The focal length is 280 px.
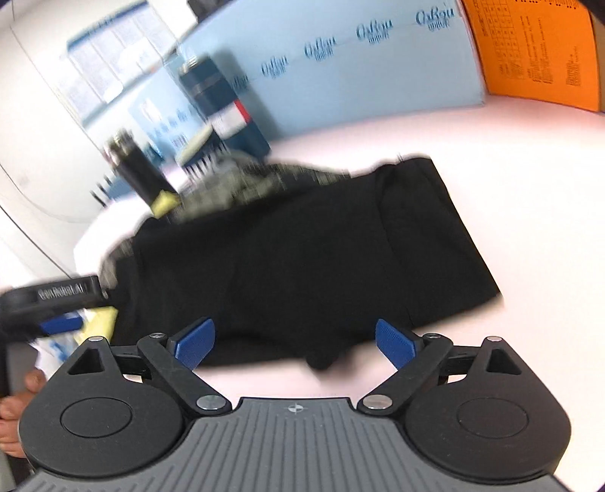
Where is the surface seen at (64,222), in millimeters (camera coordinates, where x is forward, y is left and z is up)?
(1671, 1801, 253)

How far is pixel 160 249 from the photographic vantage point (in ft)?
1.085

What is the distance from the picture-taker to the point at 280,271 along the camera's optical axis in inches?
10.39

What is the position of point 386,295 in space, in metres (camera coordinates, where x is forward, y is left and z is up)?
(0.209, -0.071, -0.031)

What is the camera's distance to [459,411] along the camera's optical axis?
48mm

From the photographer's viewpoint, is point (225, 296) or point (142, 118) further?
point (142, 118)

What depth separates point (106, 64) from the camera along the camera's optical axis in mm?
1568

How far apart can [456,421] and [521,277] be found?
18.4 cm

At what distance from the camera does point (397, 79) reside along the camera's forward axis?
322 millimetres

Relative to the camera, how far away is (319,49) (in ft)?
1.072

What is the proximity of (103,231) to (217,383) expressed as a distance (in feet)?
2.819

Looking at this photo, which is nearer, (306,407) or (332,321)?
(306,407)

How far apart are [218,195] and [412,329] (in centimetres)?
29.5

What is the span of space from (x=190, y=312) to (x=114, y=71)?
8.293ft

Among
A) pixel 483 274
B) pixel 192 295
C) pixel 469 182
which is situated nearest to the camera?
pixel 483 274

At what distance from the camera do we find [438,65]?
0.909ft

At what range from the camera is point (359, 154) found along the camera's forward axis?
14.48 inches

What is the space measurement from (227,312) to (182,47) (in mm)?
468

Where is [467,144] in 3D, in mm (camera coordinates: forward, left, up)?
(282, -214, 136)

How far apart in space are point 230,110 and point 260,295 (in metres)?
0.324

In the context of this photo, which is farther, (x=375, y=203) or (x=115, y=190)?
(x=115, y=190)

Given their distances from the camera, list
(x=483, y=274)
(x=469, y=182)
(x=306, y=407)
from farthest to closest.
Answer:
1. (x=469, y=182)
2. (x=483, y=274)
3. (x=306, y=407)

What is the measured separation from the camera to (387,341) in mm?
119
